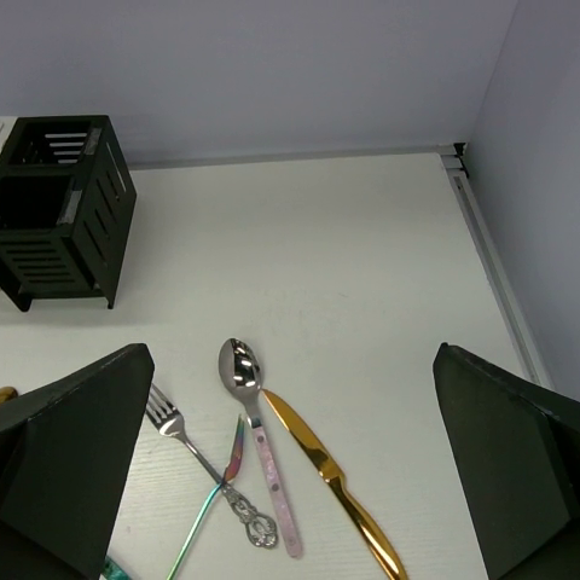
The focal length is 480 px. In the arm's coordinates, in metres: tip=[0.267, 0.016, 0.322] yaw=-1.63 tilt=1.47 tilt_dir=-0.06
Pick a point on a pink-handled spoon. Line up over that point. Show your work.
Pink-handled spoon: at (264, 459)
Spot straight below the gripper: (295, 524)
Error right in the picture ≈ -0.028 m
Error up in the picture ≈ 0.055 m
Picture right, in the arm's axes = (cos(yaw), sin(yaw)) = (cos(-1.63), sin(-1.63)) = (-0.059, -0.998)
Picture up, in the arm's axes = (-sin(yaw), cos(yaw)) = (0.998, -0.059)
Move = error right * picture right + error up * picture up = -0.028 * (-0.059, -0.998) + 0.055 * (0.998, -0.059) = (0.057, 0.025) m
New position = tip + move = (0.267, 0.016) + (0.057, 0.025) = (0.324, 0.041) m
Length of the move = sqrt(0.057^2 + 0.025^2) = 0.062 m
Lined up before moving (within 0.02 m)? 0.062 >= 0.02, so no
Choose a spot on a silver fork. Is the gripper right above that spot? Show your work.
Silver fork: at (173, 427)
Spot straight below the gripper: (295, 524)
Error right in the picture ≈ -0.119 m
Error up in the picture ≈ 0.088 m
Picture right, in the arm's axes = (cos(yaw), sin(yaw)) = (cos(-1.63), sin(-1.63)) = (-0.059, -0.998)
Picture up, in the arm's axes = (-sin(yaw), cos(yaw)) = (0.998, -0.059)
Move = error right * picture right + error up * picture up = -0.119 * (-0.059, -0.998) + 0.088 * (0.998, -0.059) = (0.095, 0.114) m
New position = tip + move = (0.267, 0.016) + (0.095, 0.114) = (0.362, 0.130) m
Length of the move = sqrt(0.095^2 + 0.114^2) = 0.148 m
Lined up (within 0.02 m)? 0.148 >= 0.02, so no
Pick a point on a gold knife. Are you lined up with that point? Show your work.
Gold knife: at (330, 483)
Spot straight below the gripper: (295, 524)
Error right in the picture ≈ 0.033 m
Error up in the picture ≈ 0.035 m
Picture right, in the arm's axes = (cos(yaw), sin(yaw)) = (cos(-1.63), sin(-1.63)) = (-0.059, -0.998)
Picture up, in the arm's axes = (-sin(yaw), cos(yaw)) = (0.998, -0.059)
Move = error right * picture right + error up * picture up = 0.033 * (-0.059, -0.998) + 0.035 * (0.998, -0.059) = (0.033, -0.035) m
New position = tip + move = (0.267, 0.016) + (0.033, -0.035) = (0.300, -0.019) m
Length of the move = sqrt(0.033^2 + (-0.035)^2) = 0.048 m
Lined up (within 0.02 m)? 0.048 >= 0.02, so no
